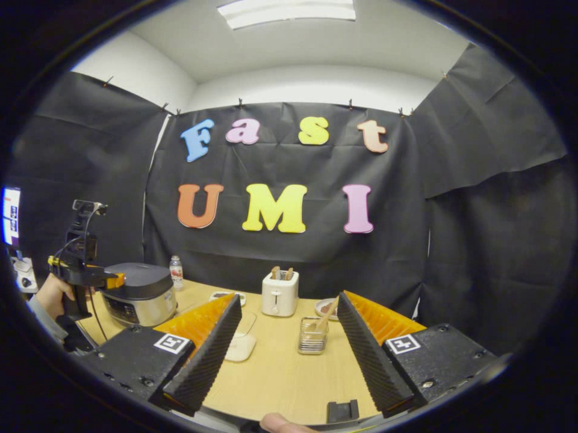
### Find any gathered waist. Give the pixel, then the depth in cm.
I don't see the gathered waist anywhere in the frame.

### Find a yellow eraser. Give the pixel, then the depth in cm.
I don't see any yellow eraser in this image.

